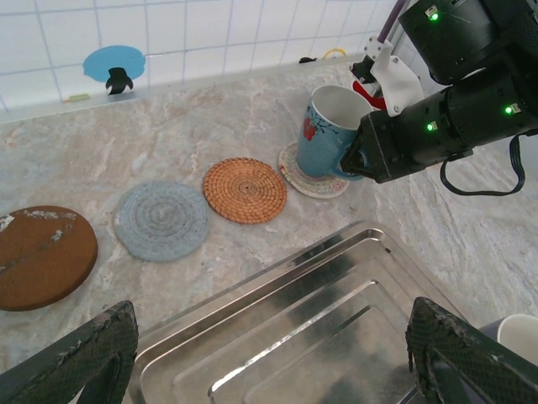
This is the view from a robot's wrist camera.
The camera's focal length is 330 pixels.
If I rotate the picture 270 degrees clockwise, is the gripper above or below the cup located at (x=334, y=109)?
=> Below
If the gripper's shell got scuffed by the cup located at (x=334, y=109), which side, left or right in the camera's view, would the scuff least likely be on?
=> Left
